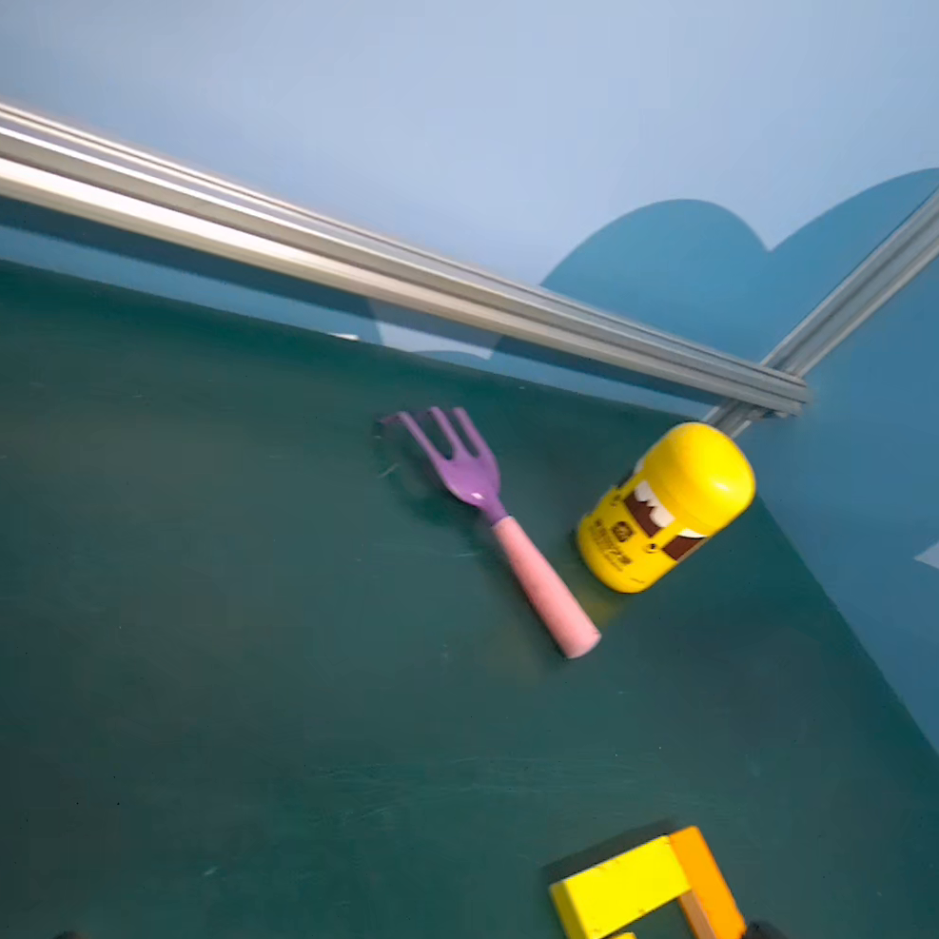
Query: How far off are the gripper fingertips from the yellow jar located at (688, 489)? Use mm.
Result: Estimated at 377 mm.
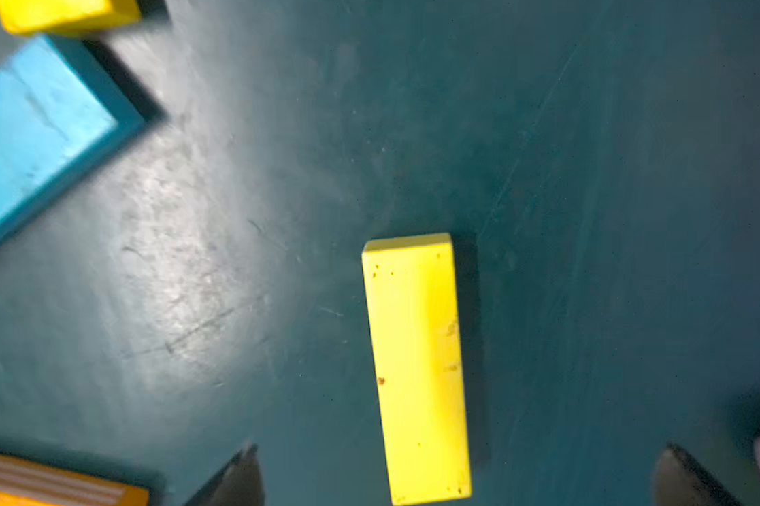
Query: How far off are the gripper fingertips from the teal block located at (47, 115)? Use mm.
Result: Estimated at 148 mm.
